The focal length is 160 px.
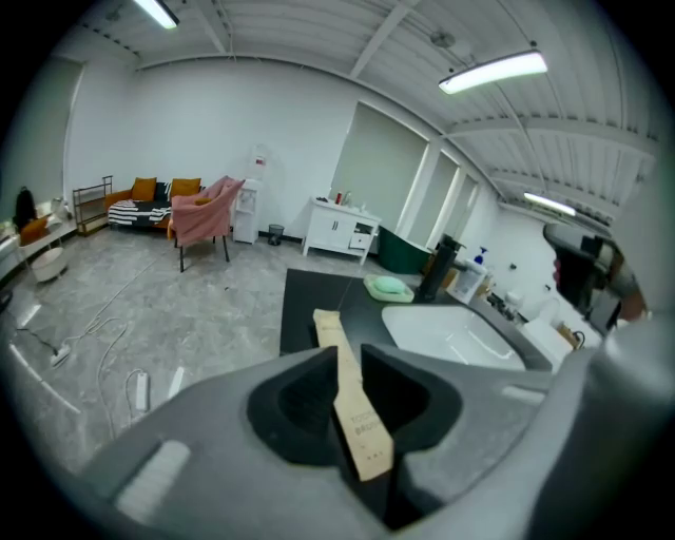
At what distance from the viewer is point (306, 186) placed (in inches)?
85.44

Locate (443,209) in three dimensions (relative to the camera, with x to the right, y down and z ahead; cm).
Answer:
(220.7, -130.6, 309.3)

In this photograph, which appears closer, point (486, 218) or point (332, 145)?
point (332, 145)

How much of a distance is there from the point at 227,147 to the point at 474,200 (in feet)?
16.398

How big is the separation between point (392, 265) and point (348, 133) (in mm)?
2205

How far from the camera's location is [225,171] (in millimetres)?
1721

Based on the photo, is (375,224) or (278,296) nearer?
(278,296)

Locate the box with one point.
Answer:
(335,341)

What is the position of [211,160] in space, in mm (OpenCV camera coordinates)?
(-1850, -1499, 1583)

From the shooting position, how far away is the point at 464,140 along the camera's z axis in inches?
81.66

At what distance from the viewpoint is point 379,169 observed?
93.92 inches

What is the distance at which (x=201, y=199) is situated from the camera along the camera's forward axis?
3.666 ft

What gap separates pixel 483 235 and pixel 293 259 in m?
4.989

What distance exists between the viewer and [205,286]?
42.32 inches

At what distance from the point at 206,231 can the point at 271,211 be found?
1.140 metres

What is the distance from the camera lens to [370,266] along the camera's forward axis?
2590 millimetres

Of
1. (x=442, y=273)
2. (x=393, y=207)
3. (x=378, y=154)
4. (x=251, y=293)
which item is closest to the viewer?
(x=442, y=273)

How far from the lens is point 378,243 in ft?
8.764
